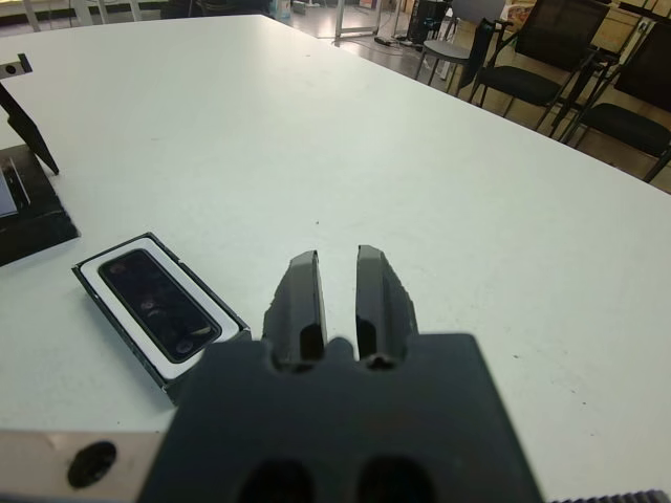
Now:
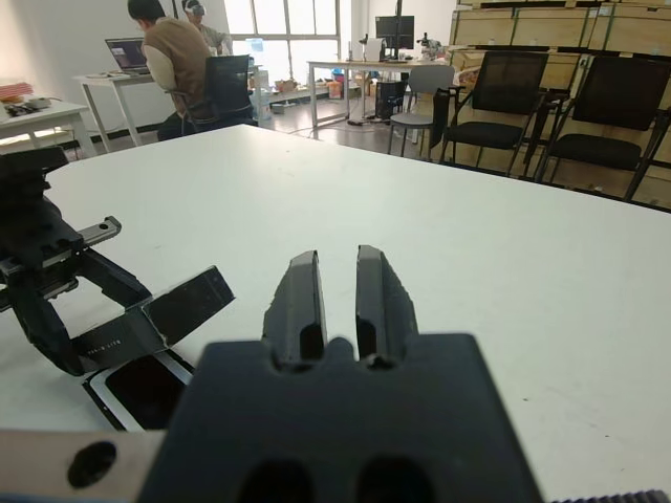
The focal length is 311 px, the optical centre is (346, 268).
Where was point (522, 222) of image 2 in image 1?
[547, 185]
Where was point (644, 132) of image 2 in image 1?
out of view
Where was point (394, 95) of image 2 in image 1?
[432, 18]
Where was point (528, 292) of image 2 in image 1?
[538, 257]
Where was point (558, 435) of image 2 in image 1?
[539, 394]
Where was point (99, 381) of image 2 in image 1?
[90, 268]
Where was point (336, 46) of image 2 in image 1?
out of view
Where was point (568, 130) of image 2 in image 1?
[606, 99]
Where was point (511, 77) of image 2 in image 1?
[563, 23]
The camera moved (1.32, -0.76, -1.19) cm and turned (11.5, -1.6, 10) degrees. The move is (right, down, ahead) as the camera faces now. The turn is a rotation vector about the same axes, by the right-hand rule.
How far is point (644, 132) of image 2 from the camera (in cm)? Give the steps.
In image 1: out of view, so can't triangulate
Depth by eye ≈ 168.9 cm
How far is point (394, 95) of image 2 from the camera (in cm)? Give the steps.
In image 1: (432, 18)
Lens distortion: small
Corrected for the turn = (432, 18) rotated by (-11.5, 1.6, -10) degrees = (395, 96)
Parallax in x = 395 − 394 = 1 px, too small to triangulate
Depth by eye ≈ 346.5 cm
